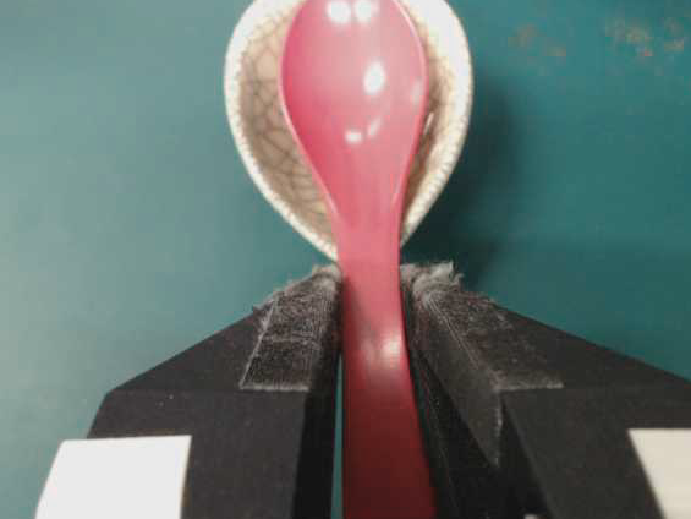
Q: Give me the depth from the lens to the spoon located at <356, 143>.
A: 19.2 centimeters
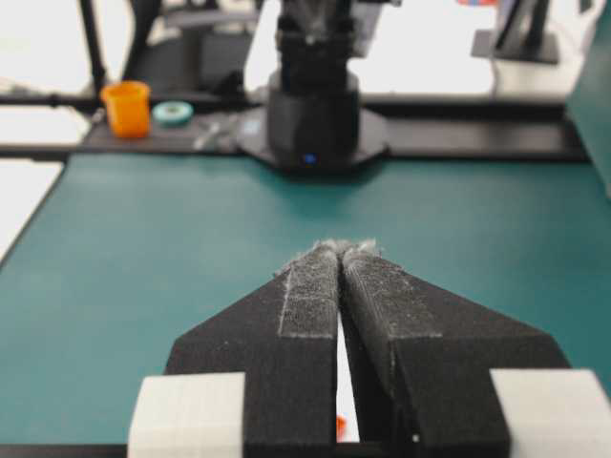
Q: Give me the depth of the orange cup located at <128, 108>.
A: 83.5 centimeters
